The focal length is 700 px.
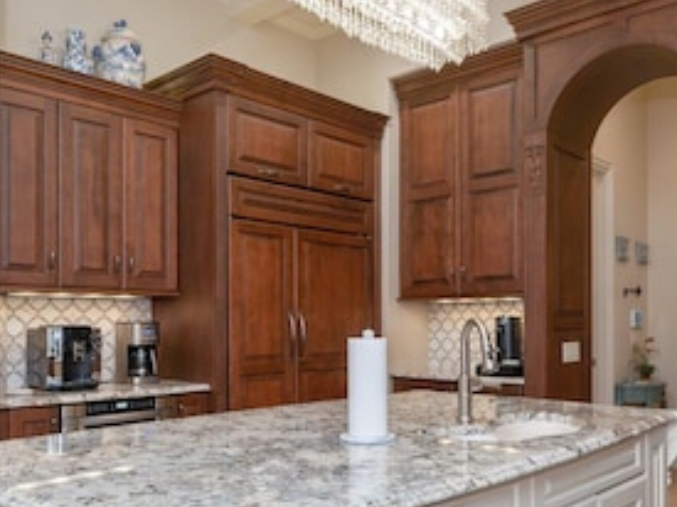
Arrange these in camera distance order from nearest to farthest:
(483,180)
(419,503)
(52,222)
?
(419,503) < (52,222) < (483,180)

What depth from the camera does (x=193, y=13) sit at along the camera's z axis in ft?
16.9

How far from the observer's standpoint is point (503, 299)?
4.65 meters

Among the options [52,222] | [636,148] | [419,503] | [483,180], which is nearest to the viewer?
[419,503]

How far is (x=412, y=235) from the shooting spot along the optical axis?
4918mm

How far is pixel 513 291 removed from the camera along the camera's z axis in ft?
14.2

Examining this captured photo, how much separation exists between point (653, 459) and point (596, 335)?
3.26 m

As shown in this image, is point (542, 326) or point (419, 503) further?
point (542, 326)

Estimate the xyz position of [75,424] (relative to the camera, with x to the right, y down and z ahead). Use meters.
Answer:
(-1.27, 0.85, 3.45)

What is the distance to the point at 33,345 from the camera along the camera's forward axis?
3.81 metres

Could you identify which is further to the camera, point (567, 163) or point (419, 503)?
point (567, 163)

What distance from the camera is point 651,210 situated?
6064 mm

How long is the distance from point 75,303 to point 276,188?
136 centimetres

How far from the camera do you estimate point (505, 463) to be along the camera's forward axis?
154 cm

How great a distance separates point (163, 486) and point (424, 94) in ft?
13.1

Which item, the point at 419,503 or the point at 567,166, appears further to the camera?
the point at 567,166

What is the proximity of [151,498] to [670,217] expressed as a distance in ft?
18.7

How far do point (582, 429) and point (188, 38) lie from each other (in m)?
4.04

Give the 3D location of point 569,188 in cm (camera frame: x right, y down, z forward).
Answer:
(144, -38, 435)

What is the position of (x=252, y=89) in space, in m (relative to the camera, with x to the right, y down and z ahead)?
(-0.48, -0.92, 4.31)

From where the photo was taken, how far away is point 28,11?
14.3 ft

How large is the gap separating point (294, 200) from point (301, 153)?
31 cm

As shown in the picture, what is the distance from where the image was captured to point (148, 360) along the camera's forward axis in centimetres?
421
